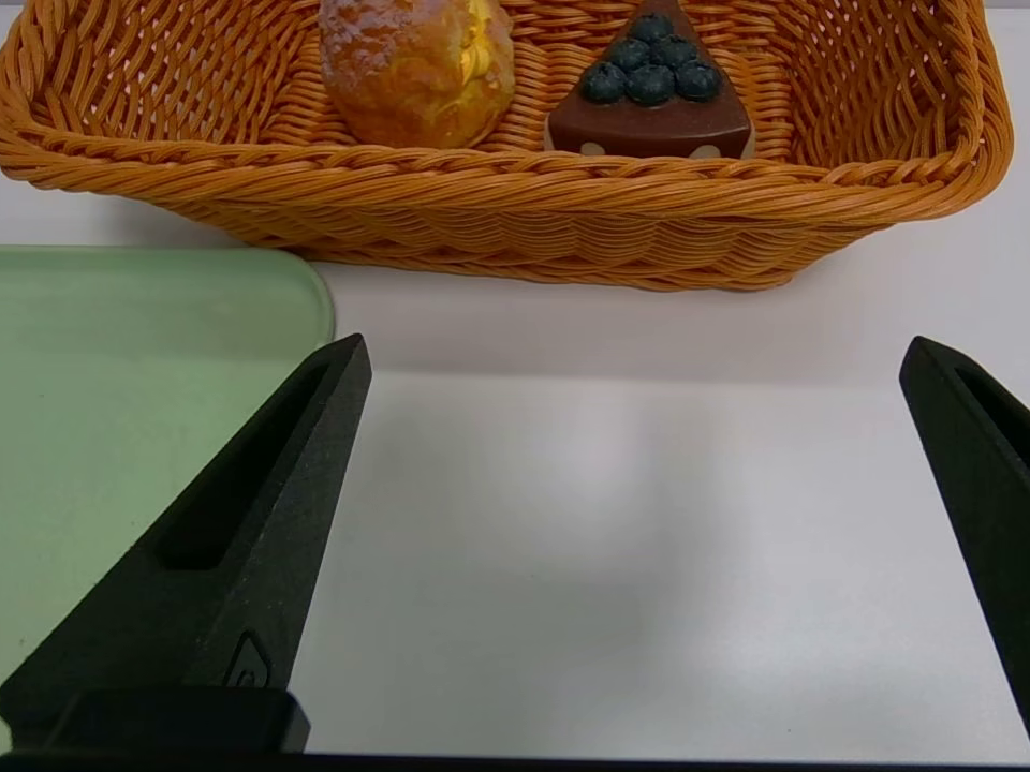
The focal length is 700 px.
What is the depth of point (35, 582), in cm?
22.0
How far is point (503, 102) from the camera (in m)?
0.28
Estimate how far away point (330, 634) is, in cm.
21.6
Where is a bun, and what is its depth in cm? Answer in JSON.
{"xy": [417, 55], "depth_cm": 24.5}
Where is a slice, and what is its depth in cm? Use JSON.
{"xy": [650, 105], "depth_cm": 23.4}
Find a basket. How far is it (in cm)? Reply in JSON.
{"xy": [155, 100], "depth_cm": 25.0}
